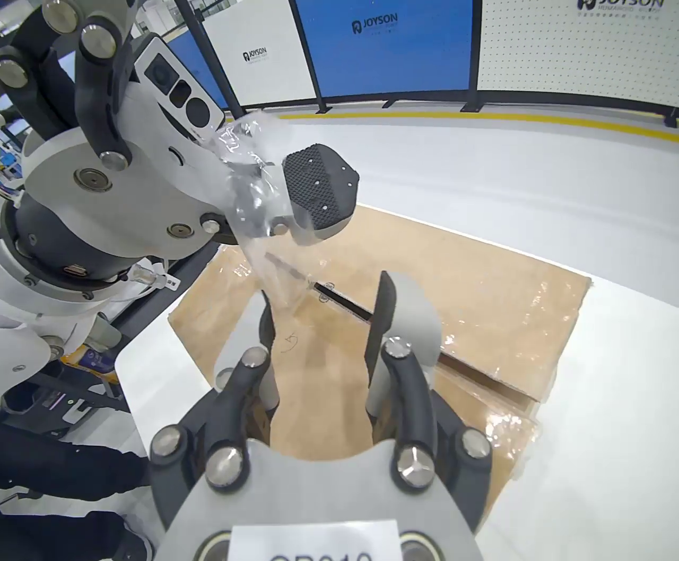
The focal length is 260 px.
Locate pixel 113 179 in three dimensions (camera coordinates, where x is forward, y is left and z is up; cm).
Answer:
(9.6, 8.5, 4.0)

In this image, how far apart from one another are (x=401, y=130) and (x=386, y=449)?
233.0cm

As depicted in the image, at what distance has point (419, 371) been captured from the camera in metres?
0.077

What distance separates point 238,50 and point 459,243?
3563 millimetres

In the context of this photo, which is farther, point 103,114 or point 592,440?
point 592,440

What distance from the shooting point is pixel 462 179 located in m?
1.442

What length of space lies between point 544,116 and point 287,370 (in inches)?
92.58

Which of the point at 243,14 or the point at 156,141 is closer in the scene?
the point at 156,141

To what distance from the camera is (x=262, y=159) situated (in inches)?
5.41

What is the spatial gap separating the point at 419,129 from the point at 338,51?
1068mm

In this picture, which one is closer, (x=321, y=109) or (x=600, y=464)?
(x=600, y=464)

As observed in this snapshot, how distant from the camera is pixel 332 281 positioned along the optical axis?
232 millimetres

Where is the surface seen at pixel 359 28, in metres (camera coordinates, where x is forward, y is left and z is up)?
(1.913, -0.238, 2.015)

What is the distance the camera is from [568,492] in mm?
220

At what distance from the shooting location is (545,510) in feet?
0.716

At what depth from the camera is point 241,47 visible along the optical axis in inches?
99.71

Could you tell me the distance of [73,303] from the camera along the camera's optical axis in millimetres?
143

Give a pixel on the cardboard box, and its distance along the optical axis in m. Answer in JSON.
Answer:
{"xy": [476, 317], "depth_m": 0.179}
